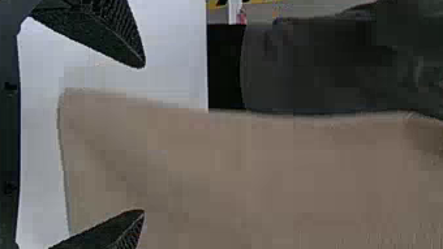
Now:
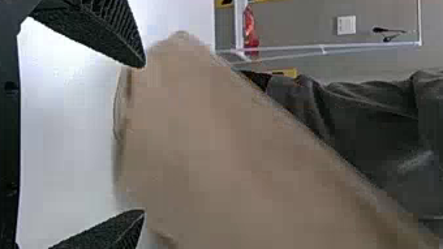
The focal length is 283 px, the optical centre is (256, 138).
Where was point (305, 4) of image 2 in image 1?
[299, 6]
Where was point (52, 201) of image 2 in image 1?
[40, 199]
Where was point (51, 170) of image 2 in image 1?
[39, 169]
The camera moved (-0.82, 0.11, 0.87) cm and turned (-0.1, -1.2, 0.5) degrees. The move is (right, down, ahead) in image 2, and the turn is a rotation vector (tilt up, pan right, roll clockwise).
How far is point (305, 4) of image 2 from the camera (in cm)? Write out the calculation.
In image 1: (299, 6)
Lens distortion: small
With the camera's turn undone = (299, 6) rotated by (0.1, 1.2, -0.5) degrees = (304, 5)
Parallax in x = 304 - 305 = -1 px, too small to triangulate
Estimated depth: about 203.4 cm
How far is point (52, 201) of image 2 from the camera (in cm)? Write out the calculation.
In image 1: (40, 199)
Lens distortion: small
With the camera's turn undone = (40, 199) rotated by (0.1, 1.2, -0.5) degrees = (50, 199)
Parallax in x = 50 - 52 = -2 px, too small to triangulate
Estimated depth: about 23.9 cm
